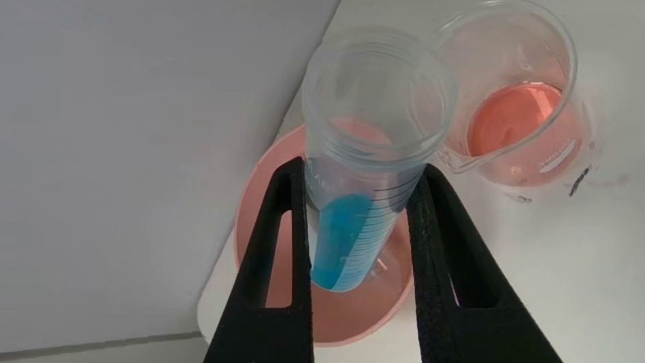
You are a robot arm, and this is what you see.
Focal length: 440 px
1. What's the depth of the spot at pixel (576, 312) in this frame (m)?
approximately 0.268 meters
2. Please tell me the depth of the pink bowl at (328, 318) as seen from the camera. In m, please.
approximately 0.310 meters
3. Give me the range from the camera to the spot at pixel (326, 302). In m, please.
approximately 0.329 meters
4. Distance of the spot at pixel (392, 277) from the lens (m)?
approximately 0.318 meters
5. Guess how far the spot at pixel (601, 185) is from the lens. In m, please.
approximately 0.273 meters
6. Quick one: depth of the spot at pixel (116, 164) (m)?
approximately 0.318 meters
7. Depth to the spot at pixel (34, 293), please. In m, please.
approximately 0.310 meters
